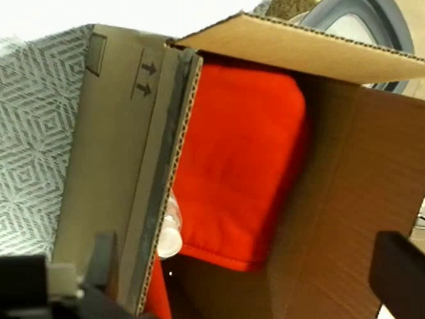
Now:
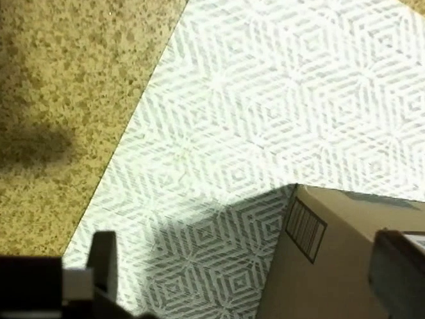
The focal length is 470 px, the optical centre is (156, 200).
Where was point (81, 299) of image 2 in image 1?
on the gripper
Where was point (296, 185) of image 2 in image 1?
[94, 25]
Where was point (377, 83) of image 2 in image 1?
out of view
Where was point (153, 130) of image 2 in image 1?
out of view
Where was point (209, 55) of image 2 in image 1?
out of view
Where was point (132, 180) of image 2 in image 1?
out of view
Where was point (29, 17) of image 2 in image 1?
out of view
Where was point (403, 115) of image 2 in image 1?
out of view
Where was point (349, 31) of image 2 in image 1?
out of view
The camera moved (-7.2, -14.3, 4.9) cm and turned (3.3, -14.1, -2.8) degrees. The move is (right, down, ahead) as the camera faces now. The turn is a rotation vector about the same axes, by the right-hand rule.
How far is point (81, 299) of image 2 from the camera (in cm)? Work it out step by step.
Same point in image 1: it moves with the camera, so can't triangulate
Estimated depth ≈ 11.1 cm
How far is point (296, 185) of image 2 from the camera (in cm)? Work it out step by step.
Same point in image 1: (94, 25)
Lens distortion: small
Without the rotation = (94, 25) rotated by (-3.3, 14.1, 2.8) degrees = (218, 55)
Parallax in y = 55 - 185 = -130 px
Pixels from centre = 55 - 200 = -145 px
Depth = (focal length * move down - pixels from centre * move ahead) / parallax = (470 * (-14.3) - (-145) * 4.9) / (-130) = (-6721 - (-710.5)) / (-130) = -6010.5 / (-130) = 46.2 cm
